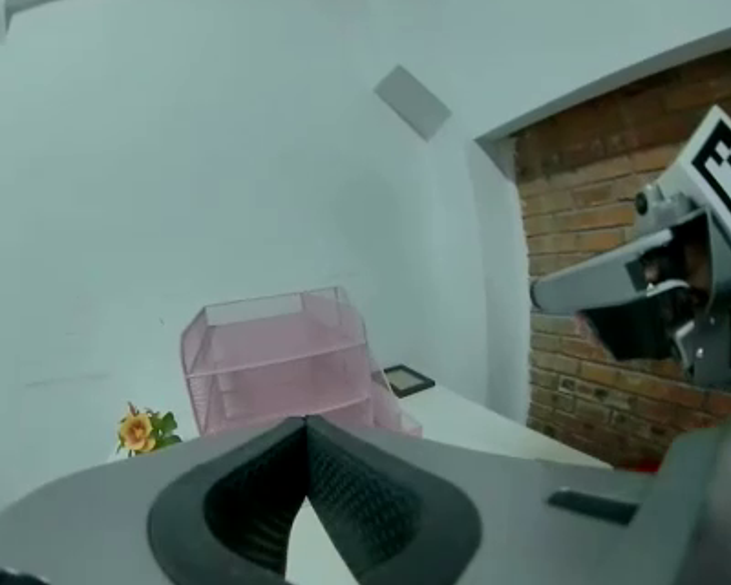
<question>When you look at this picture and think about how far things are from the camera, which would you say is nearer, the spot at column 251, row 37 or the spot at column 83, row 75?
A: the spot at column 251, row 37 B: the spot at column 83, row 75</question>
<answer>B</answer>
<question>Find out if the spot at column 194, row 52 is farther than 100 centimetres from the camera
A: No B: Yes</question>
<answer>A</answer>
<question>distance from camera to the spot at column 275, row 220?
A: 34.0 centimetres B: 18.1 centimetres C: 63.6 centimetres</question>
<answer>C</answer>
